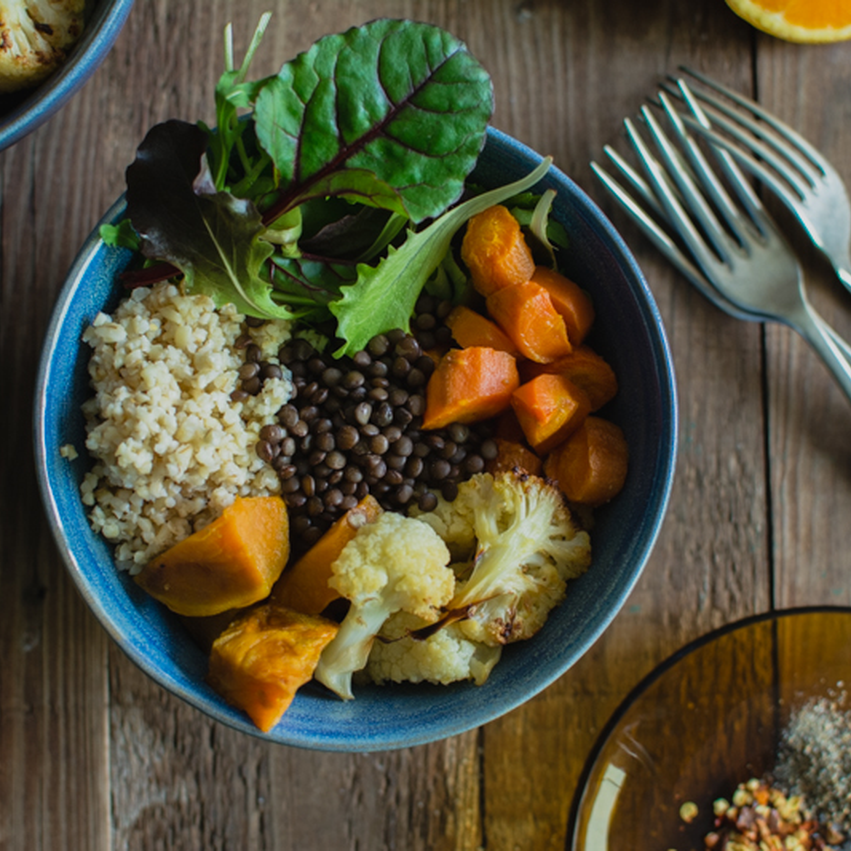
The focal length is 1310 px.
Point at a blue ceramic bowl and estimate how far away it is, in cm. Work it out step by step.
Location: (387, 704)
Endpoints: (71, 570), (674, 436)
Apparent span = sqrt((674 - 71)^2 + (570 - 436)^2) = 618 px
Actual span: about 16.4 cm
Distance = focal length * actual span / apparent span = 1310 * 16.4 / 618 = 34.8 cm
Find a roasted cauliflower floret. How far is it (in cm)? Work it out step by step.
Location: (383, 589)
Endpoints: (324, 684), (425, 524)
Apparent span = sqrt((425 - 324)^2 + (684 - 524)^2) = 189 px
Actual span: about 4.9 cm
Distance = focal length * actual span / apparent span = 1310 * 4.9 / 189 = 34.0 cm
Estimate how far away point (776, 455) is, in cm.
41.3
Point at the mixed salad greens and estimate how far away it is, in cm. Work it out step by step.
Location: (326, 182)
Endpoints: (109, 243), (550, 160)
Apparent span = sqrt((550 - 109)^2 + (243 - 160)^2) = 449 px
Actual span: about 11.5 cm
Distance = focal length * actual span / apparent span = 1310 * 11.5 / 449 = 33.6 cm
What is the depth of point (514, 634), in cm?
34.8
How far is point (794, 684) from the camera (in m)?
0.399
